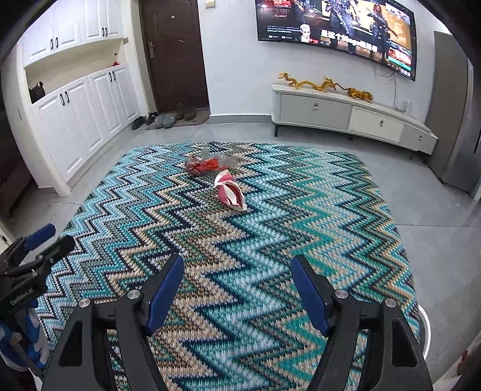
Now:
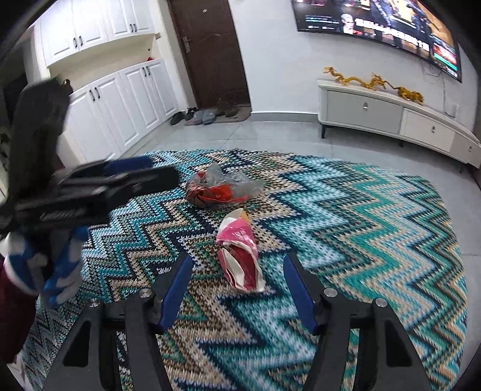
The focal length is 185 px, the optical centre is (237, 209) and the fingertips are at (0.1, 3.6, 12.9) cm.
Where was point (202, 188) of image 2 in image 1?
[198, 161]
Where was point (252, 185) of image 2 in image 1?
[230, 159]
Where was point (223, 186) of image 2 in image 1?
[213, 160]
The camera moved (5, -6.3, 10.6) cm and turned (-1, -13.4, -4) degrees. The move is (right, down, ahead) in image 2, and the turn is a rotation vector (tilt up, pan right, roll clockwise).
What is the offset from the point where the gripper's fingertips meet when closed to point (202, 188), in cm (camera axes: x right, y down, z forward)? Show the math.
In image 1: (198, 161)
Lens distortion: small
Corrected for the turn = (198, 161) rotated by (1, 13.4, 4) degrees = (245, 157)
Parallax in x = 245 - 202 = 43 px
Pixels from centre = 245 - 237 = 8 px
Depth = (focal length * move right - pixels from centre * move ahead) / parallax = (185 * 5 - 8 * 10.6) / 43 = (925 - 84.8) / 43 = 840.2 / 43 = 19.5 cm
Right of the camera = (x - centre x) * depth / focal length = (202 - 237) * 19.5 / 185 = -3.7 cm
Down from the camera = (y - centre y) * depth / focal length = (188 - 209) * 19.5 / 185 = -2.2 cm
Offset = (right, down, depth) - fingertips = (-3.7, -2.2, 19.5) - (0.1, 3.6, 12.9) = (-3.8, -5.8, 6.6) cm
Is that point where the fingertips would close? no
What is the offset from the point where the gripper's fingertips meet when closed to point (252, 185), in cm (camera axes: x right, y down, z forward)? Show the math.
In image 1: (230, 159)
Lens distortion: too large to triangulate
Depth by eye ~ 20.4 cm
Right of the camera = (x - centre x) * depth / focal length = (252 - 237) * 20.4 / 185 = 1.7 cm
Down from the camera = (y - centre y) * depth / focal length = (185 - 209) * 20.4 / 185 = -2.6 cm
Offset = (right, down, depth) - fingertips = (1.7, -2.6, 20.4) - (0.1, 3.6, 12.9) = (1.6, -6.2, 7.5) cm
Is that point where the fingertips would close? no
